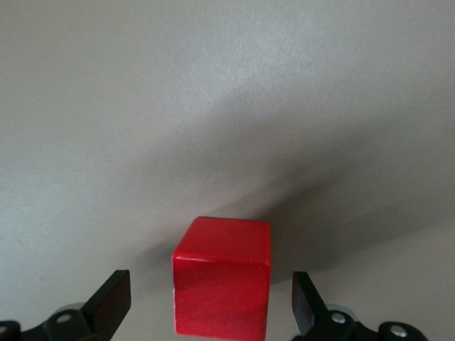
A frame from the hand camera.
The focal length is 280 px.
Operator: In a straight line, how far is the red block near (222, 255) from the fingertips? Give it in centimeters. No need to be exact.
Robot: ~4 cm.
